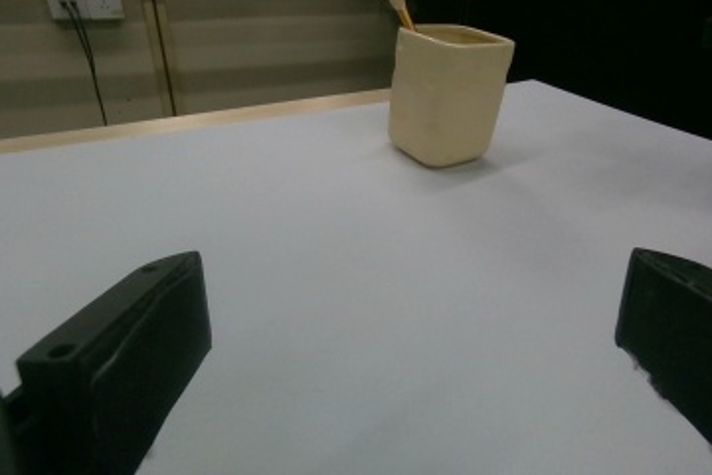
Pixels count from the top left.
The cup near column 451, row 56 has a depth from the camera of 13.3 in.
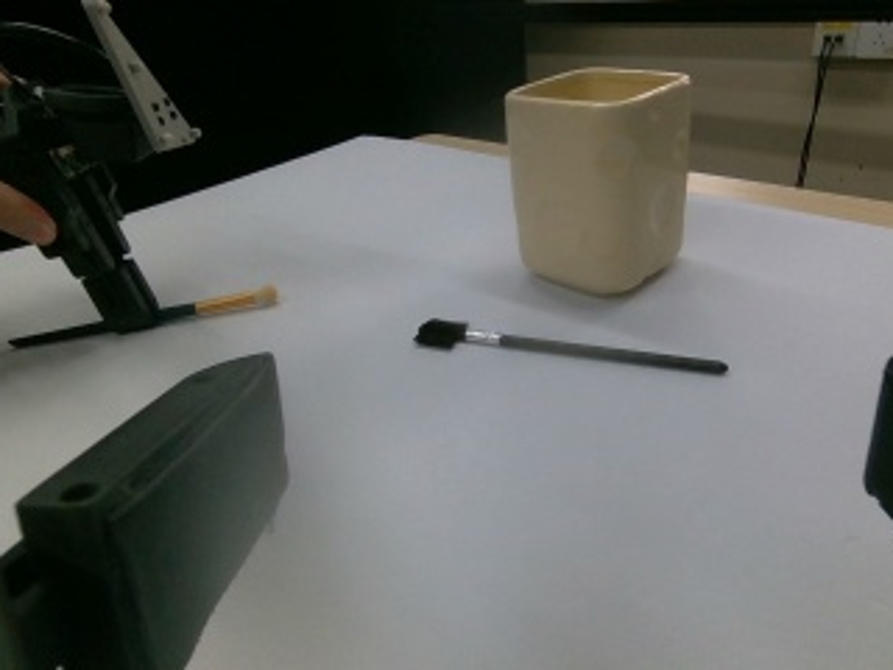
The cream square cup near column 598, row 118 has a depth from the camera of 11.4 in.
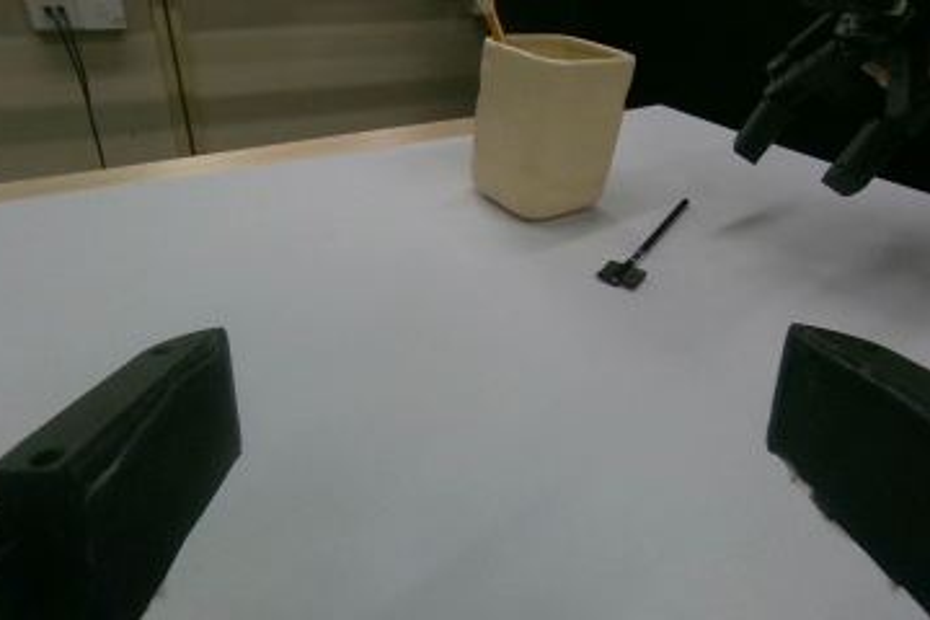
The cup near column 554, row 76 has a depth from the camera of 13.3 in.
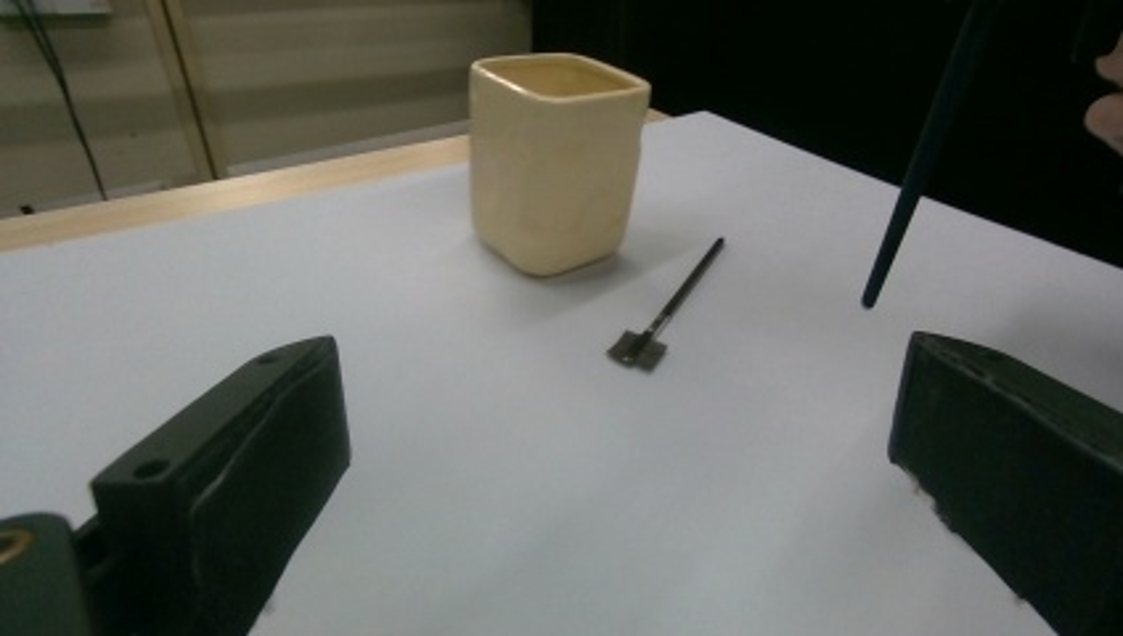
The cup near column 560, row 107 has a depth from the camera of 11.1 in.
